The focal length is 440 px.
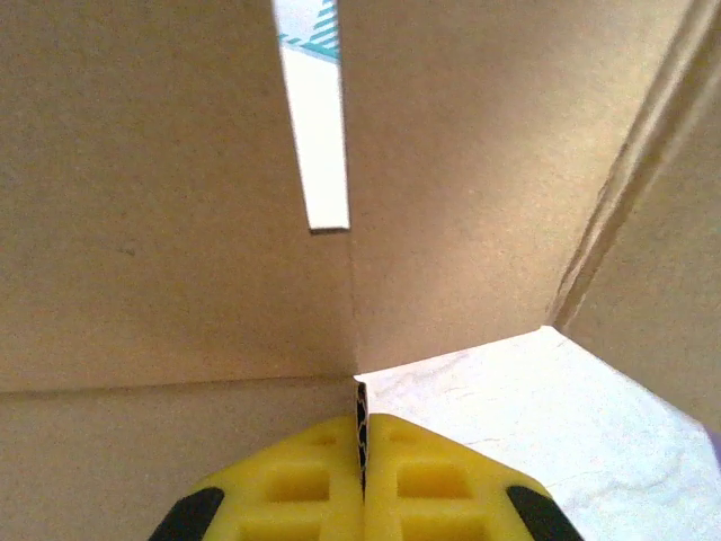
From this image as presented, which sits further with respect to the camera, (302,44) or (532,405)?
(302,44)

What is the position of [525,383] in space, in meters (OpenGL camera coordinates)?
(0.128, -0.084, -0.331)

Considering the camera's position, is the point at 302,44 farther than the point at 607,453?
Yes

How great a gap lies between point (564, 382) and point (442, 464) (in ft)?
1.05

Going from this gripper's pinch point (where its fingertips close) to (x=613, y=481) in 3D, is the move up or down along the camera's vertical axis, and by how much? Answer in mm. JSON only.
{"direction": "down", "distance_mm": 121}

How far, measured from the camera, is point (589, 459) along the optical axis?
0.33 m

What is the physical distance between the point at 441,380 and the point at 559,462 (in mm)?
108

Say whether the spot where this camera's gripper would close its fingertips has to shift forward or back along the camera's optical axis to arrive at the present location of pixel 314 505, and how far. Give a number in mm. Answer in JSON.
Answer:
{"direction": "back", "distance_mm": 33}

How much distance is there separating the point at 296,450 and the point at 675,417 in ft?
1.41

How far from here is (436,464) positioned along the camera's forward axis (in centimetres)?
7.1

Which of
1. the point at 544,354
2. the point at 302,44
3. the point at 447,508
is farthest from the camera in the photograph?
the point at 302,44

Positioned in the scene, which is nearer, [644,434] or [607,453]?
[607,453]

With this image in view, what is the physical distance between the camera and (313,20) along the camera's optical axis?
389mm

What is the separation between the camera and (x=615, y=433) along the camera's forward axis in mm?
346

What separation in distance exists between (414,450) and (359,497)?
0.02 metres

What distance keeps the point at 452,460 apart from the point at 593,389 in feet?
1.12

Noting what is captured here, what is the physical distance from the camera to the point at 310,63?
381mm

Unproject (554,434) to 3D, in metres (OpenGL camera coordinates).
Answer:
(0.146, -0.119, -0.323)

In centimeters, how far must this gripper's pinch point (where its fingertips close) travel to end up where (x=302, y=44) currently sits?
40.1

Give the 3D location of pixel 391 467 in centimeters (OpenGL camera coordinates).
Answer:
(0.6, -3.1, -6.9)

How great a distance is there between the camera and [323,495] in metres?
0.07

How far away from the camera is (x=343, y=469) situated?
0.225 feet

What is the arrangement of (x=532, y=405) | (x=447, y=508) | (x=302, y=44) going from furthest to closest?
(x=302, y=44) → (x=532, y=405) → (x=447, y=508)

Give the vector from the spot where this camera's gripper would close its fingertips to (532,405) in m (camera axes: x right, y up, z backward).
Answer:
(0.129, -0.063, -0.233)

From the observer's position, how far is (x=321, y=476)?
0.07 m

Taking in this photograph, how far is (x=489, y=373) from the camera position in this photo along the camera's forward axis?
322mm
